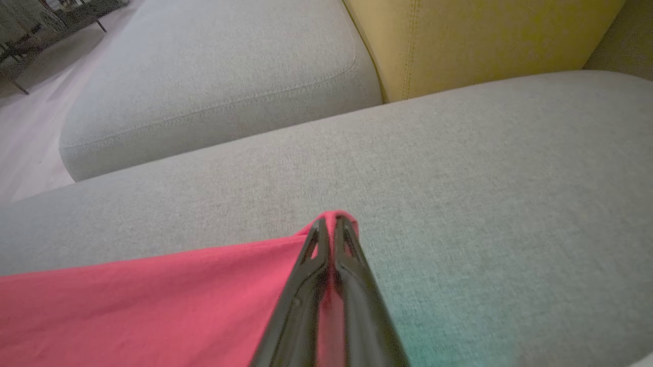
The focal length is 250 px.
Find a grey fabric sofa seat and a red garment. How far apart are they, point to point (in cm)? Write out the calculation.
Grey fabric sofa seat: at (223, 70), depth ≈ 36.4 cm
Red garment: at (73, 314), depth ≈ 15.7 cm
Gap across the image ≈ 26.8 cm
Depth gap = 36.4 − 15.7 = 20.7 cm
Total distance = √(gap across the image² + depth gap²) = √(26.8² + 20.7²) = 33.9 cm
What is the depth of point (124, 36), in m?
0.52
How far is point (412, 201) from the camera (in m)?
0.17
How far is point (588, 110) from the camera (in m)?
0.20
